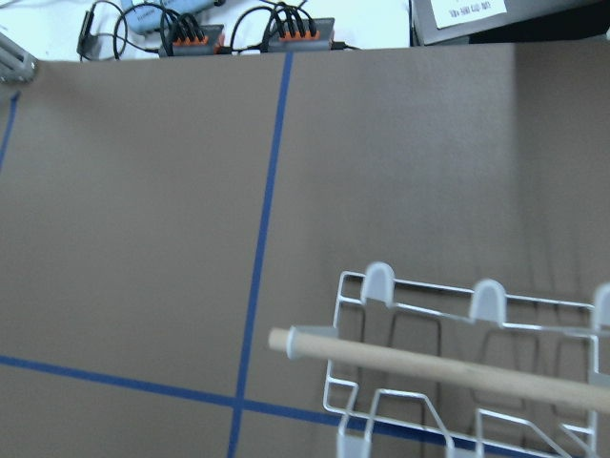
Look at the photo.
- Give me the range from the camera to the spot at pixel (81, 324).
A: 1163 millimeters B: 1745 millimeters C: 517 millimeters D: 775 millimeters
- C
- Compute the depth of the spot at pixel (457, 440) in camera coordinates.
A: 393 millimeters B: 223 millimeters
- A
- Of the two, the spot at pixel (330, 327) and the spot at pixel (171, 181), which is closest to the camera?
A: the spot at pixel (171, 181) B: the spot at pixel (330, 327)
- B
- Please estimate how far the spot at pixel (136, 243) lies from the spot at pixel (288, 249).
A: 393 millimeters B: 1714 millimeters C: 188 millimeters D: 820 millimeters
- C
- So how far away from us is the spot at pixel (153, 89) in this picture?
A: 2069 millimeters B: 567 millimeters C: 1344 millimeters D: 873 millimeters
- B
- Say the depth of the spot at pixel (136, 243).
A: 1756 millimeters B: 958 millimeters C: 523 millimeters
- C
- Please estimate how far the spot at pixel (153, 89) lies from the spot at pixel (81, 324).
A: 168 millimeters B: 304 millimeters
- B
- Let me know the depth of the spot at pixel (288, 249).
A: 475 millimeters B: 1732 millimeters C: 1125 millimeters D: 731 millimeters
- A
